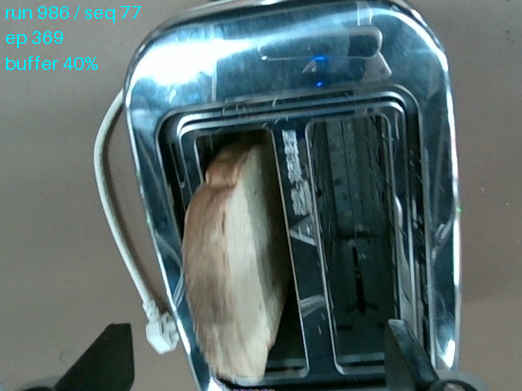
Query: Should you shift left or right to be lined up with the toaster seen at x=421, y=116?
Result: right
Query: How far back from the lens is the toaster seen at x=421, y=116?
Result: about 19.0 centimeters
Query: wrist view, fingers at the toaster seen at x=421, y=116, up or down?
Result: up
